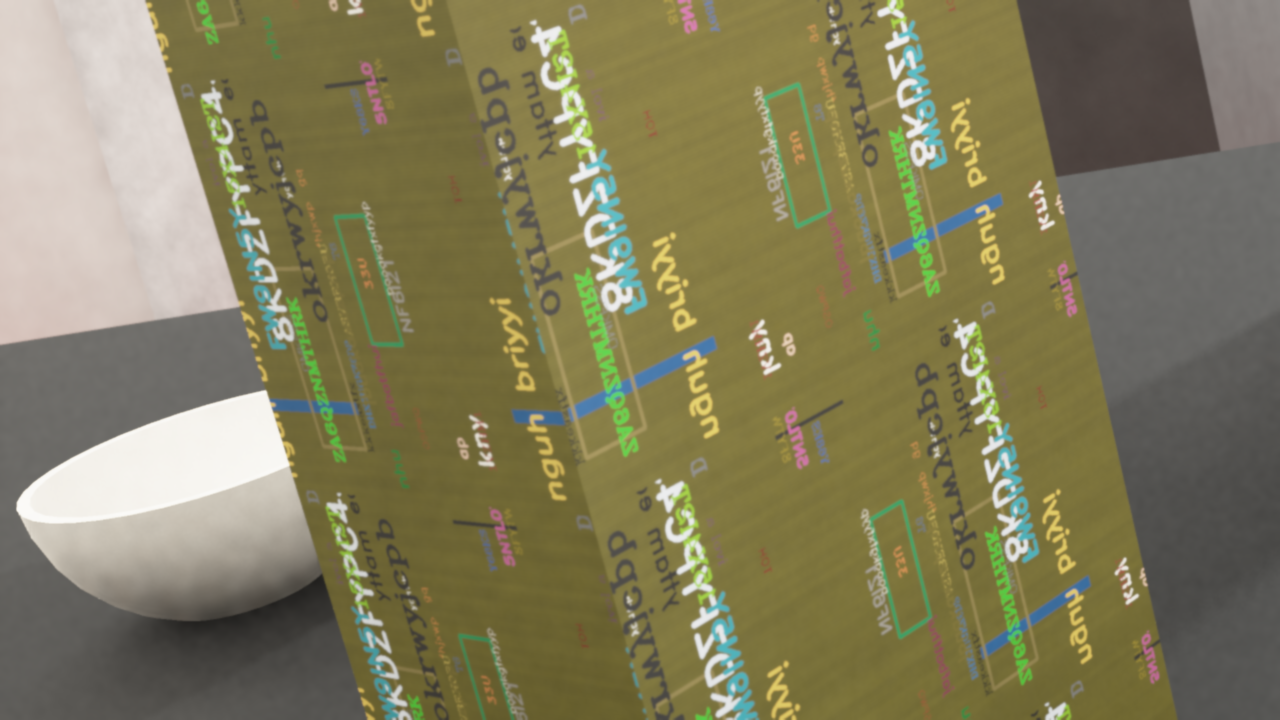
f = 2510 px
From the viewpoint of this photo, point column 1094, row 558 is 14.3 inches away.
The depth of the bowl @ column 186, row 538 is 21.9 inches.
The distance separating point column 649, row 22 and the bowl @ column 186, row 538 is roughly 11.2 inches.
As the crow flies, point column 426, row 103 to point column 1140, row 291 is 15.4 inches.
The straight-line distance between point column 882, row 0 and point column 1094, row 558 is 3.5 inches.
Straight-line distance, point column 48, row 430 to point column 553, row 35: 22.7 inches.
